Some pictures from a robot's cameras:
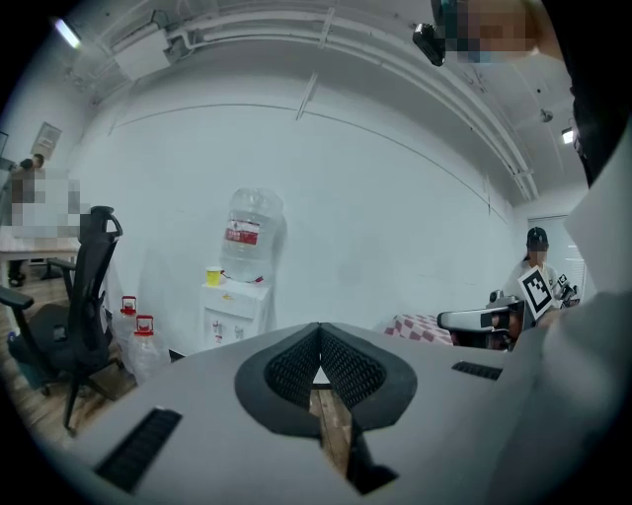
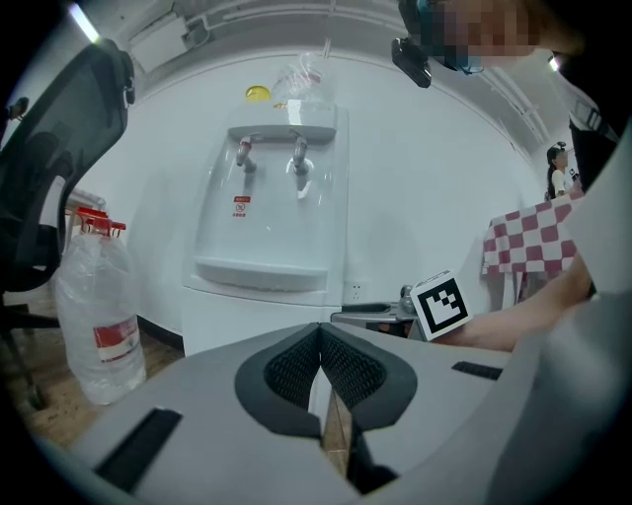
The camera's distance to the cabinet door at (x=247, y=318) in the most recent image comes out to 22 centimetres.
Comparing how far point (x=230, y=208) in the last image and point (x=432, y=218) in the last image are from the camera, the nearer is point (x=230, y=208) in the last image.
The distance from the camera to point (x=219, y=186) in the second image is 26 centimetres.
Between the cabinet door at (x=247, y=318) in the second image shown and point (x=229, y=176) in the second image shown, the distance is 28 centimetres.
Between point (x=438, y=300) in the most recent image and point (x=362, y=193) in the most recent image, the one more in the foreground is point (x=438, y=300) in the most recent image.
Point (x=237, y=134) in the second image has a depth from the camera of 25 centimetres.
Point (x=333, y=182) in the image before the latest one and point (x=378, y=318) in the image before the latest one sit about 102 centimetres from each other.
